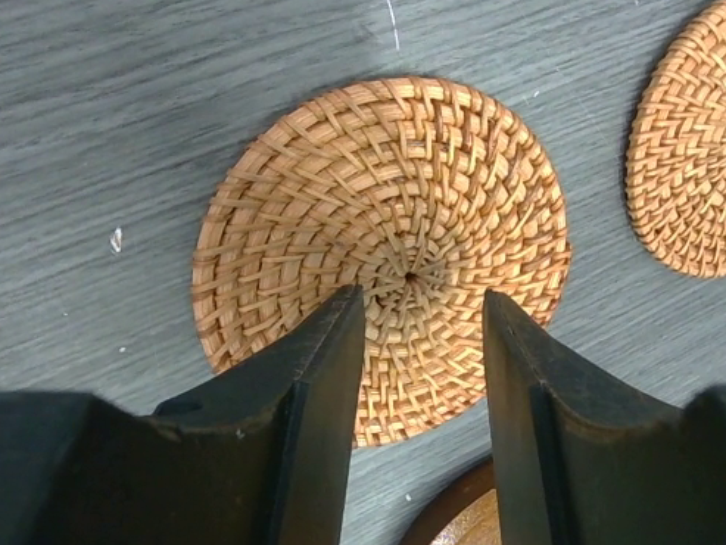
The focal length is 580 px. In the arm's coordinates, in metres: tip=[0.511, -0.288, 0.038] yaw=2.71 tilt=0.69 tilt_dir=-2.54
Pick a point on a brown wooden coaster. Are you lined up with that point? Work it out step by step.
Brown wooden coaster: pixel (452, 541)
Where the gripper would land if lowered straight down: (408, 284)
Error right in the image: about 0.016 m
Error up in the image: about -0.094 m
Image right, in the arm's axes = (cos(yaw), sin(yaw)) = (cos(2.71), sin(2.71)) = (-0.908, 0.418)
Image up, in the arm's axes = (-sin(yaw), cos(yaw)) = (-0.418, -0.908)
Move = error right * image right + error up * image up = 0.016 * (-0.908, 0.418) + (-0.094) * (-0.418, -0.908) = (0.025, 0.092) m
New position = tip + move = (0.511, -0.288) + (0.025, 0.092) = (0.536, -0.196) m
Distance to move = sqrt(0.025^2 + 0.092^2) = 0.095 m
Lined up (within 0.02 m)? 0.095 >= 0.02, so no
